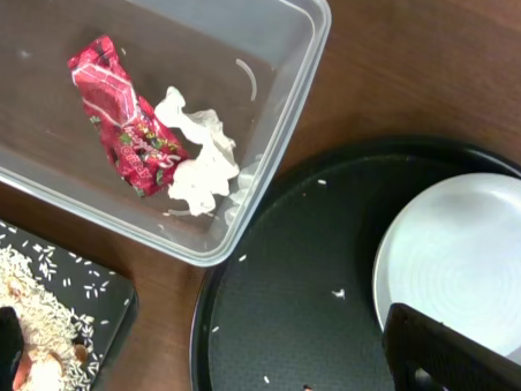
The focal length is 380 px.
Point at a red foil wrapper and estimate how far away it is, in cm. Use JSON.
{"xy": [144, 150], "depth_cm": 31.3}
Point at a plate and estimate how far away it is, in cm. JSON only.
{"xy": [475, 255], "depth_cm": 32.6}
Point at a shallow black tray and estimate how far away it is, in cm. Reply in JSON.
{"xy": [299, 336], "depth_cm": 31.8}
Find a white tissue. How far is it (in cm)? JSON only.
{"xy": [203, 174], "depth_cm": 29.3}
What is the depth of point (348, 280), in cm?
32.1
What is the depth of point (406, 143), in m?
0.31
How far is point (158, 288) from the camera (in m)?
0.32
